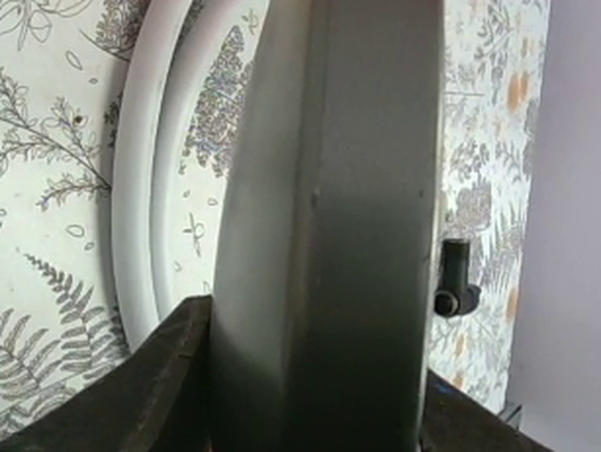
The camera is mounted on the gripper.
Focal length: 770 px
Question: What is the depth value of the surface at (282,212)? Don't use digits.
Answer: Seven centimetres

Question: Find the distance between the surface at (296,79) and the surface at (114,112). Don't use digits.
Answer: Twenty-two centimetres

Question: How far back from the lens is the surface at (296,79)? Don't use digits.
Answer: Seven centimetres

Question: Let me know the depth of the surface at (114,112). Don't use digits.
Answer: Twenty-eight centimetres

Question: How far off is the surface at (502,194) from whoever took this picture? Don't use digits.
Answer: Seventy-six centimetres

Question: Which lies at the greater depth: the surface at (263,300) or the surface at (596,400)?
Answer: The surface at (596,400)

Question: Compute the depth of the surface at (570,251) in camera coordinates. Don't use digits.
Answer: Eighty-eight centimetres

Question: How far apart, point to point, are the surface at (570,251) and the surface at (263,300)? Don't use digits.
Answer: Eighty-six centimetres

